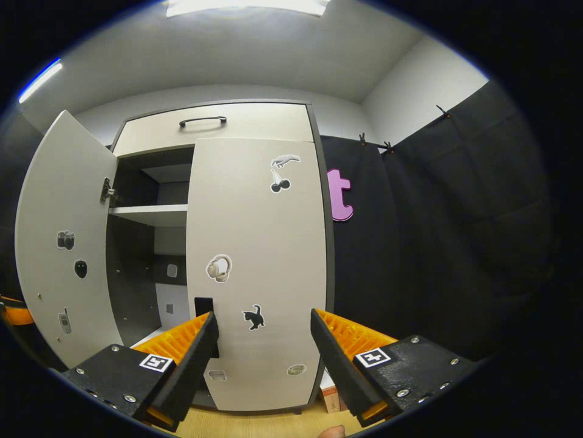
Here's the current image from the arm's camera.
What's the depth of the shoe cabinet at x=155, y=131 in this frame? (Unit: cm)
~36.9 cm
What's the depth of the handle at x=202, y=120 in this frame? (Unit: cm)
~39.5 cm
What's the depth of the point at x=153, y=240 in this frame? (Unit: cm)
~55.6 cm
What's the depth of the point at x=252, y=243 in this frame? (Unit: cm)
~32.9 cm
